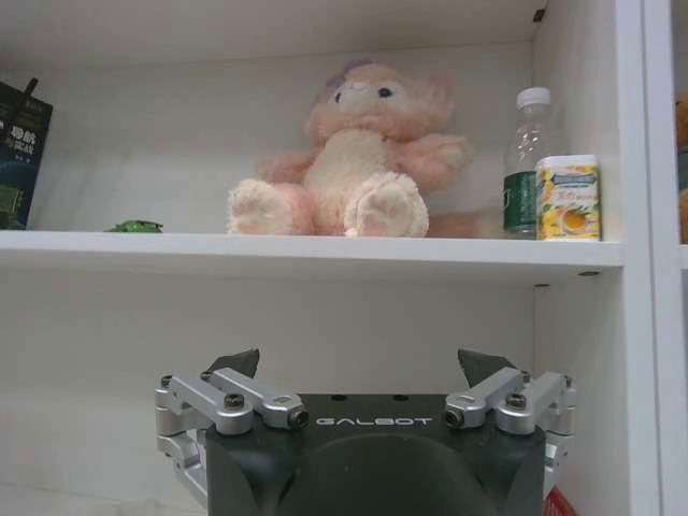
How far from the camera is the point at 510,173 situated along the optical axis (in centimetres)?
42.7

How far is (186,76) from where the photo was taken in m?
0.665

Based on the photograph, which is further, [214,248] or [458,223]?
[458,223]

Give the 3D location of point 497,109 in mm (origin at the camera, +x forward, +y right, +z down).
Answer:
(571, 217, -209)

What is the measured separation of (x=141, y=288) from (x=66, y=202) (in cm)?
20.3

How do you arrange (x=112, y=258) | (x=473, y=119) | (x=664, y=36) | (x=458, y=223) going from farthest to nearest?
(x=473, y=119), (x=458, y=223), (x=112, y=258), (x=664, y=36)

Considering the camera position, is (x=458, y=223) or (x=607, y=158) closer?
(x=607, y=158)

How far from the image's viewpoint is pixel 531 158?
416 millimetres

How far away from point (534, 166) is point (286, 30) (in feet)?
1.267

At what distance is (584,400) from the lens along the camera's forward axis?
36.8cm

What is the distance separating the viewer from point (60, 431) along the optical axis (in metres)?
0.626

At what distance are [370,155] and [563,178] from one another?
197 mm

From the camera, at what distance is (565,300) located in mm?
419

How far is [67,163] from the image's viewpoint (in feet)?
2.249

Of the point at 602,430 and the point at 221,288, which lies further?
the point at 221,288

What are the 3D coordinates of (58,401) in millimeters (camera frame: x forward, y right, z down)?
(633, -424, 212)

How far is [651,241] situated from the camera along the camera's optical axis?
0.302 m

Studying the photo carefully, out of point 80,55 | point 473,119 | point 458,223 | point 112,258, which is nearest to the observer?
point 112,258

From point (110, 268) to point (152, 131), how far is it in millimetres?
236

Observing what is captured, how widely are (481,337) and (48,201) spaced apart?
2.296ft

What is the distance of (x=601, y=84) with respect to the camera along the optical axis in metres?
0.352

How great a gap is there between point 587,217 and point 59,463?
0.755 metres

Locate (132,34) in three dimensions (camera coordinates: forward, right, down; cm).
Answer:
(60.5, -29.8, -33.0)
